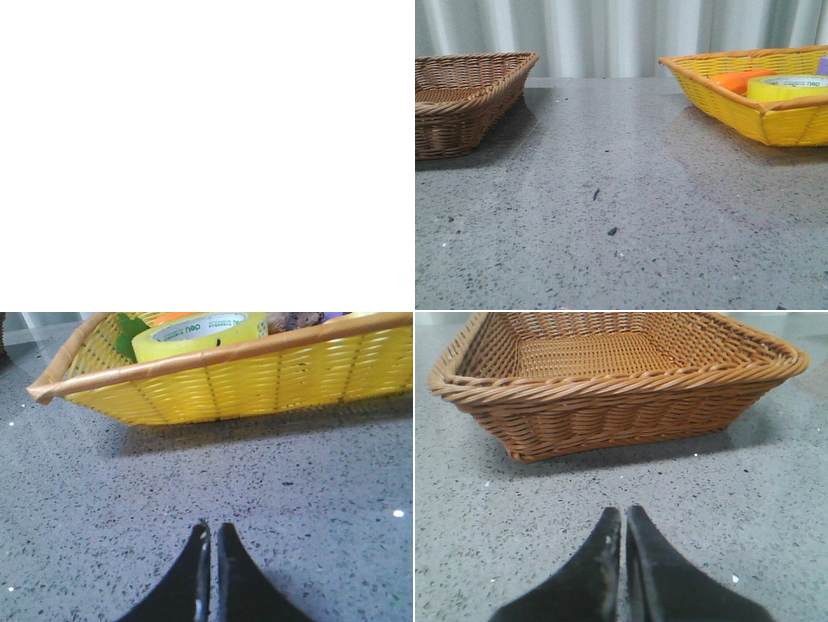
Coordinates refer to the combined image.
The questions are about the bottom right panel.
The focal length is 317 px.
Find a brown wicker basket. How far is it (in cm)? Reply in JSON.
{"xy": [609, 383], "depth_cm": 17.4}
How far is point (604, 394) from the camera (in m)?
0.174
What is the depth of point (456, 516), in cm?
18.0
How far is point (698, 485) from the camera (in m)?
0.206
